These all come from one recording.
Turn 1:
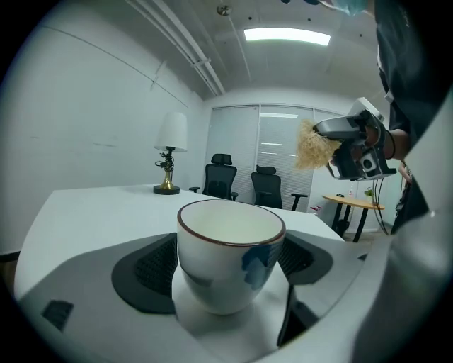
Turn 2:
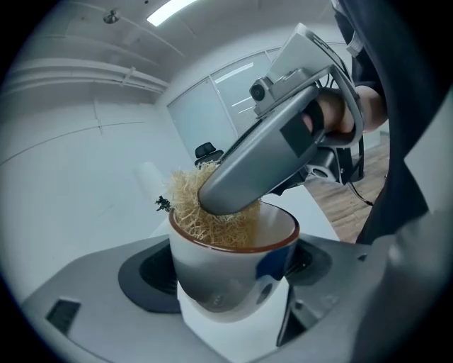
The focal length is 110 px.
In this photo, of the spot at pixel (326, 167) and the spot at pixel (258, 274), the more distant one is the spot at pixel (326, 167).
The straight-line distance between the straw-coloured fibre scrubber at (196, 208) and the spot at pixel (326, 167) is 0.14 m.
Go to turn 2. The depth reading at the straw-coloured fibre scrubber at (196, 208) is 0.08 m.
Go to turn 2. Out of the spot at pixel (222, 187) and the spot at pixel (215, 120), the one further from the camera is the spot at pixel (215, 120).
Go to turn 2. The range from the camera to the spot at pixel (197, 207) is 0.08 m.
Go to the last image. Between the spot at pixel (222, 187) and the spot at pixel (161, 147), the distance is 2.38 m.
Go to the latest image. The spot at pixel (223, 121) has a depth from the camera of 1.90 m.
